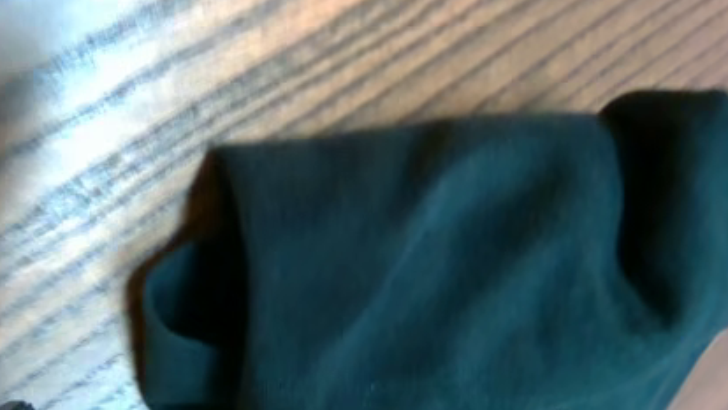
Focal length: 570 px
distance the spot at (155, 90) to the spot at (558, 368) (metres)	0.115
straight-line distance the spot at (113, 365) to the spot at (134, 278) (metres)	0.020
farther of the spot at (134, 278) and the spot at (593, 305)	spot at (593, 305)
